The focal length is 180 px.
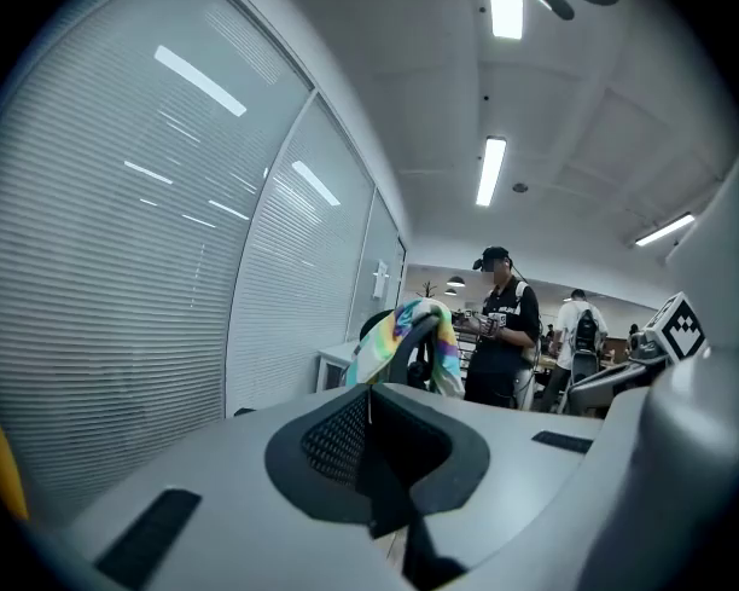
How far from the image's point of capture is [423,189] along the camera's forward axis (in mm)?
3134

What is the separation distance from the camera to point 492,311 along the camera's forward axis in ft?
3.53

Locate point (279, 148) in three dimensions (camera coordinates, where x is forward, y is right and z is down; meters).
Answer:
(0.668, -0.419, -0.694)

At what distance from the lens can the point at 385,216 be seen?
6.986ft

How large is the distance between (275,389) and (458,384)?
1.00 meters

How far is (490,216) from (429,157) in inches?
69.98

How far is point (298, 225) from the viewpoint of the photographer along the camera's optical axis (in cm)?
91.3

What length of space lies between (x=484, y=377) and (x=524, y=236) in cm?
346.6

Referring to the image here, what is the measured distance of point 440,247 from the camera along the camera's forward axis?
11.229 ft

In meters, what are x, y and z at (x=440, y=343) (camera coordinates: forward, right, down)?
(0.320, 0.131, 0.089)

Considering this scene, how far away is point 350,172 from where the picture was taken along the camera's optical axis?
1257 millimetres

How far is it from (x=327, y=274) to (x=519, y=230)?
12.618 feet

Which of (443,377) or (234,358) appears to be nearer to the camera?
(443,377)

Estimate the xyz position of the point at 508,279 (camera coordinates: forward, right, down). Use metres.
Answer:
(1.024, 0.908, -0.104)

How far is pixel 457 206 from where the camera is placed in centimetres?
337.3

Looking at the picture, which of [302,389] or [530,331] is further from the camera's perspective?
[302,389]

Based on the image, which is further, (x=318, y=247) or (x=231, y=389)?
(x=318, y=247)

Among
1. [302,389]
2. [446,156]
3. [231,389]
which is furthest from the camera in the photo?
[446,156]

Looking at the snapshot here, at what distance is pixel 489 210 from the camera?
3148mm

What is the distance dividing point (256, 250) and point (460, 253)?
3.47 m

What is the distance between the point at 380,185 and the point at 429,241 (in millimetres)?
1999

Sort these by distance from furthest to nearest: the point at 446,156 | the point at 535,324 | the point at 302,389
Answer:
the point at 446,156, the point at 302,389, the point at 535,324

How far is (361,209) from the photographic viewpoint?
152.8 centimetres
